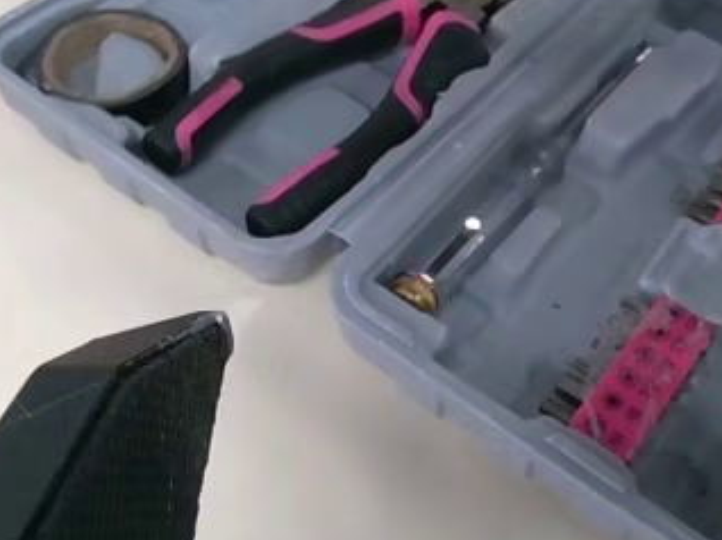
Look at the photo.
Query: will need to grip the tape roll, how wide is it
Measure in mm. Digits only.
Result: 43
